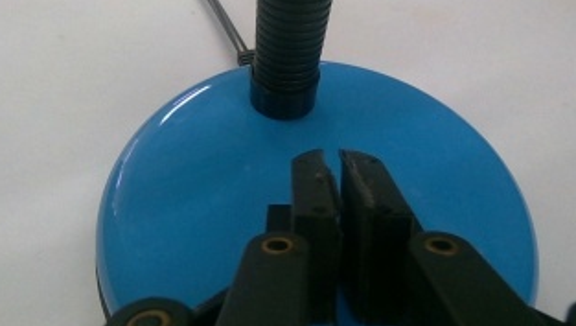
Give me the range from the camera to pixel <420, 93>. 6.2 inches
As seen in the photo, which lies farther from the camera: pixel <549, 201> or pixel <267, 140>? pixel <549, 201>
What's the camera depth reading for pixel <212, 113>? 5.7 inches
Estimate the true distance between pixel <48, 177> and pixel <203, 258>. 3.3 inches
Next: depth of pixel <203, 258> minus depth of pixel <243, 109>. -1.5 inches
